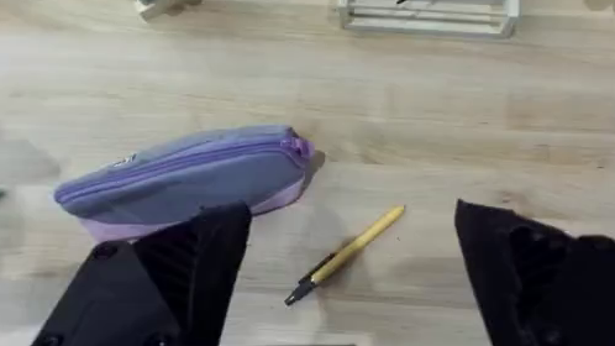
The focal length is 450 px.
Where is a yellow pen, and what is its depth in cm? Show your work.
Location: (337, 260)
Edges: (285, 301), (403, 206)
Span in pixels = √((403 - 285)² + (301 - 206)²) = 151 px
Actual span ≈ 14.5 cm
Depth = focal length · actual span / span in pixels = 450 · 14.5 / 151 = 43.2 cm
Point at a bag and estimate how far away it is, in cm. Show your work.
Location: (216, 168)
Edges: (61, 205), (310, 157)
Span in pixels = √((310 - 61)² + (205 - 157)²) = 254 px
Actual span ≈ 21.4 cm
Depth = focal length · actual span / span in pixels = 450 · 21.4 / 254 = 37.9 cm
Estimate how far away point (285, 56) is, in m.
0.496
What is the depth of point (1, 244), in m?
0.458
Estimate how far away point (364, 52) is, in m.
0.494
